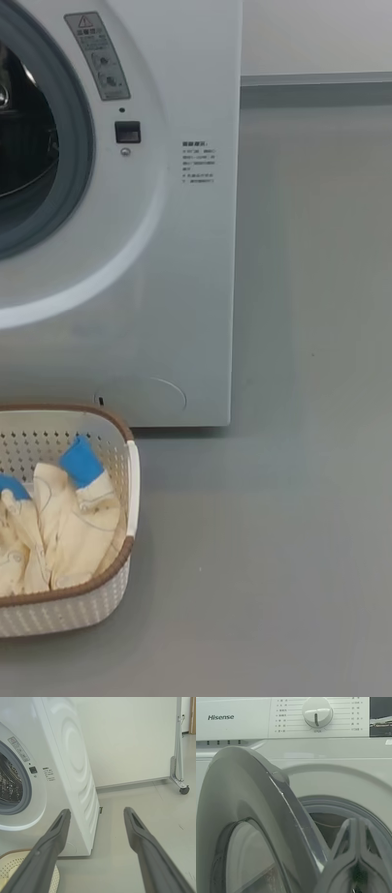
Prompt: In this picture, how far from the camera is pixel [321, 751]? Tell me briefly.
Response: About 0.423 m from the camera.

Prompt: Could you estimate how far pixel [390, 838] is from the camera? Tell me briefly.
Response: Estimated at 0.410 m.

Prompt: I'd like the distance from the camera to pixel [219, 737]. Answer in a sentence.
Response: It's 0.483 m away.

Prompt: Give me the range from the camera to pixel [305, 792]. Answer in a sentence.
Response: The depth is 0.442 m.

Prompt: Tell me the distance between the camera and pixel [332, 814]. Answer in a sentence.
Response: It's roughly 0.437 m from the lens.

